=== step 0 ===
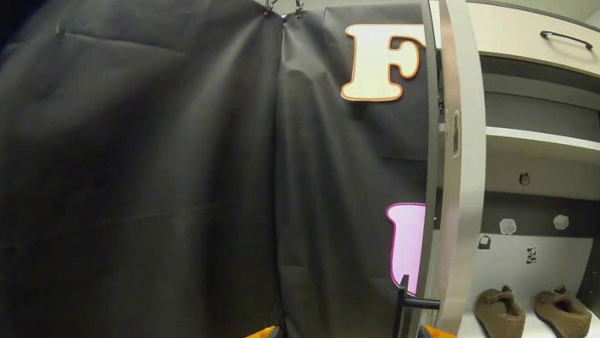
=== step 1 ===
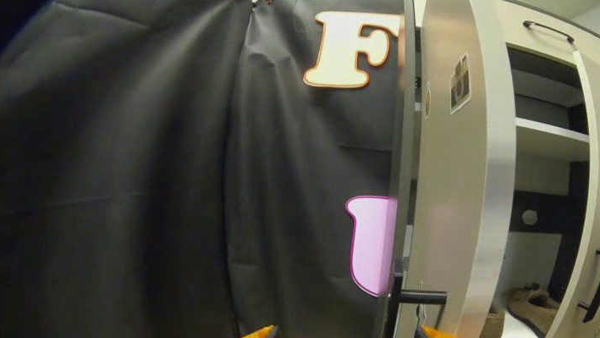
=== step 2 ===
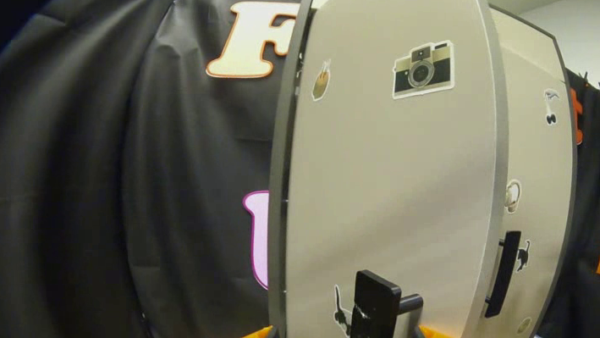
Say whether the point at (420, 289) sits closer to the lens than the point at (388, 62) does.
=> Yep
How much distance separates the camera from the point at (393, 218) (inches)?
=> 6.2
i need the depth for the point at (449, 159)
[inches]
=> 4.9
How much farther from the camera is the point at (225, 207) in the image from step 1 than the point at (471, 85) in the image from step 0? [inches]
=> 20.7
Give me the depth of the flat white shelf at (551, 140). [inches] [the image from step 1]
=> 12.8
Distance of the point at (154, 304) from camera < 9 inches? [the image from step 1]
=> Nope
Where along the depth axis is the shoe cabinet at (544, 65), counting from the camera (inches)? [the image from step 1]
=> 12.0
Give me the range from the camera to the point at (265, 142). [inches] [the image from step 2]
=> 24.6
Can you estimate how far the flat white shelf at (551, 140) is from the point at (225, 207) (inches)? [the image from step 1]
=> 28.9
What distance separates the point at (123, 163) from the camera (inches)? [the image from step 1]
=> 15.8
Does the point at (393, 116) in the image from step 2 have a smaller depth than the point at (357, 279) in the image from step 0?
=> Yep
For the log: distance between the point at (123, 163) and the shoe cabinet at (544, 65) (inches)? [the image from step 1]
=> 30.2
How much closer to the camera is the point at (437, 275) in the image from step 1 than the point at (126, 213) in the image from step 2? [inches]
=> 15.7
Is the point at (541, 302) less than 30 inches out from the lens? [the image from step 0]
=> Yep
